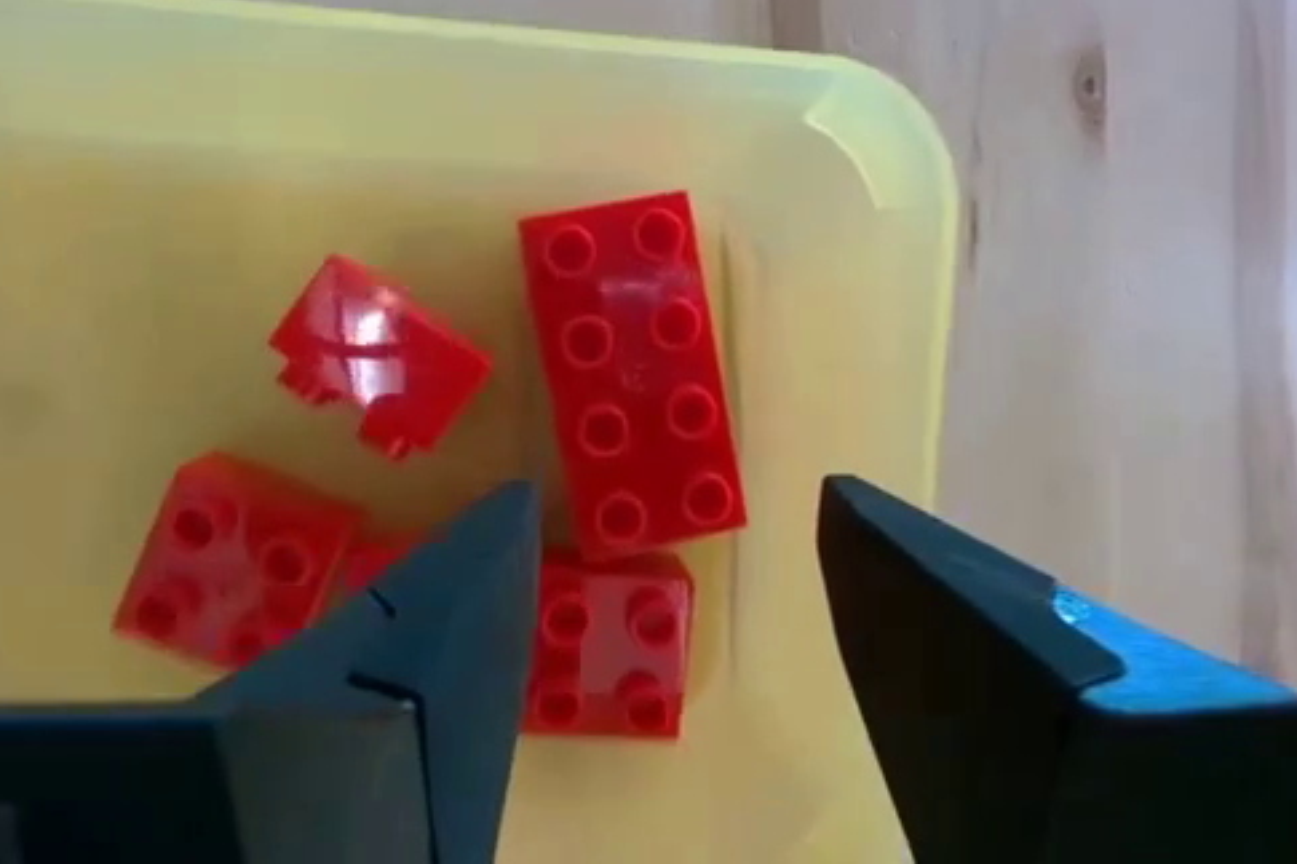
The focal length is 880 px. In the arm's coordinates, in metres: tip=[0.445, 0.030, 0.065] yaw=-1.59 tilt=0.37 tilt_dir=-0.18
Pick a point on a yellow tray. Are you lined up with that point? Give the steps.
Yellow tray: pixel (891, 127)
Going straight down, the gripper lands at: (662, 484)
Gap right in the picture ≈ 0.027 m
Gap up in the picture ≈ 0.053 m
Picture right, in the arm's axes = (cos(yaw), sin(yaw)) = (cos(-1.59), sin(-1.59)) = (-0.019, -1.000)
Picture up, in the arm's axes = (-sin(yaw), cos(yaw)) = (1.000, -0.019)
Move = gap right · picture right + gap up · picture up = 0.027 · (-0.019, -1.000) + 0.053 · (1.000, -0.019) = (0.052, -0.028) m
New position = tip + move = (0.445, 0.030) + (0.052, -0.028) = (0.497, 0.002) m
Distance to move = √(0.052² + (-0.028)²) = 0.059 m
Lined up (within 0.02 m)? 0.059 ≥ 0.02, so no
